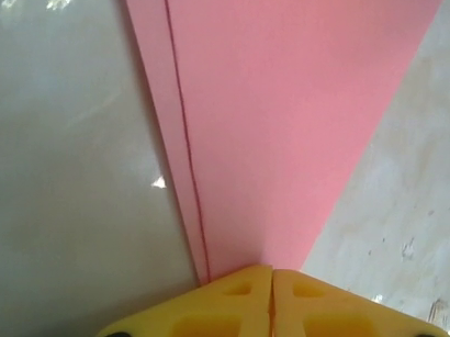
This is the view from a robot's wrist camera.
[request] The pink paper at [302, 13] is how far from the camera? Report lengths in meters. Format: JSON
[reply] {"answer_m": 0.090}
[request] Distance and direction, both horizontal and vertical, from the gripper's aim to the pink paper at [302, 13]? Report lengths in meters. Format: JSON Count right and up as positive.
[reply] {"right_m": 0.006, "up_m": 0.055}
